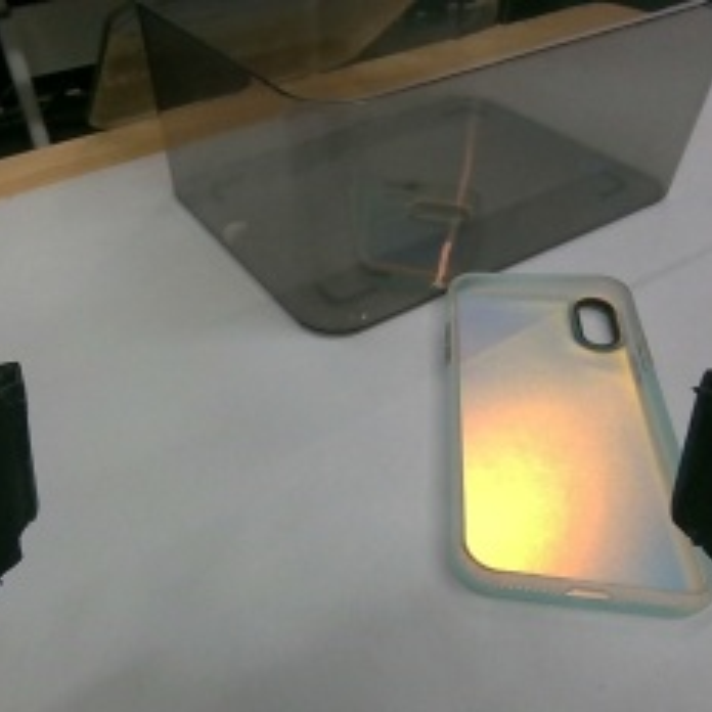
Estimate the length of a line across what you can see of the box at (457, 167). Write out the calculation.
Real size ≈ 25.4 cm
Edge pixels: (170, 167), (676, 167)
Size in pixels = 676 - 170 = 506 px
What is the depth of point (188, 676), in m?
0.181
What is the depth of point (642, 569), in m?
0.198
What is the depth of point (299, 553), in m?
0.206
